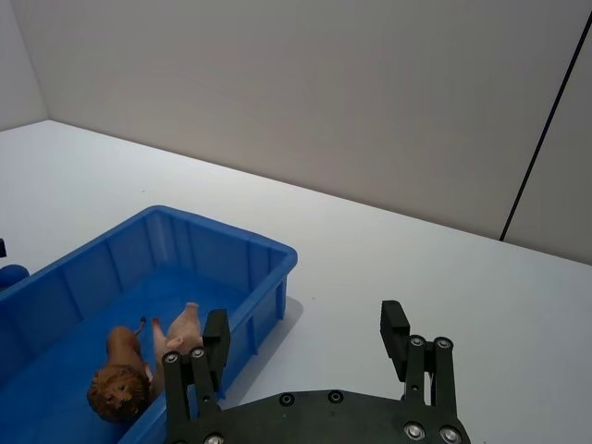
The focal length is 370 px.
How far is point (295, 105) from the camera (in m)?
0.526
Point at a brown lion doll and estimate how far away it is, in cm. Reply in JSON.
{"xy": [117, 395], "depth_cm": 21.9}
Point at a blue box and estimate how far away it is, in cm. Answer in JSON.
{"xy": [167, 258], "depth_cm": 41.1}
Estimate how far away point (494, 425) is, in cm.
27.4
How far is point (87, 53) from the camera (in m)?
0.666
